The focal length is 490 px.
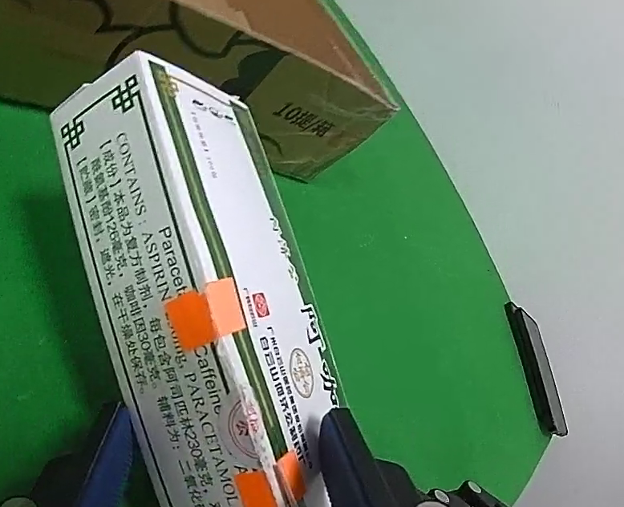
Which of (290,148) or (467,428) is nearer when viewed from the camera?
(290,148)

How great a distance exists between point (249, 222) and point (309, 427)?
0.05m

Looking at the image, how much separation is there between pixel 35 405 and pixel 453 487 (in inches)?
10.52

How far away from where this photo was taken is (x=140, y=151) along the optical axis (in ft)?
0.36

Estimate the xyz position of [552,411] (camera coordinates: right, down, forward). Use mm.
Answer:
(297, 180, 526)

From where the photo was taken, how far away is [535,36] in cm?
69.3

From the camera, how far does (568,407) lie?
0.62 meters

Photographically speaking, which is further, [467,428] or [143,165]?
[467,428]

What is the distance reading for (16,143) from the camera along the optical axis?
0.16m

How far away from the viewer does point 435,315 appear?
1.304 ft

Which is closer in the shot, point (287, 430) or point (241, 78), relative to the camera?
point (287, 430)

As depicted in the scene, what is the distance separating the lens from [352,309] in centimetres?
29.1

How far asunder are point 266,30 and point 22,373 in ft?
1.08

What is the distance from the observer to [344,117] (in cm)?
27.5

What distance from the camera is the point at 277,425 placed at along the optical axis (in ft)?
0.34

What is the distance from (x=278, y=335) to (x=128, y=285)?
0.04 metres

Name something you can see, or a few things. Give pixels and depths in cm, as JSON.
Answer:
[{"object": "open cardboard box", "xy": [60, 2], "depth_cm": 13.5}, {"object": "medicine box", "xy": [173, 253], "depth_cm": 10.6}]

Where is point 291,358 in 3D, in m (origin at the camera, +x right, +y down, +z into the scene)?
(-0.005, 0.026, 0.120)
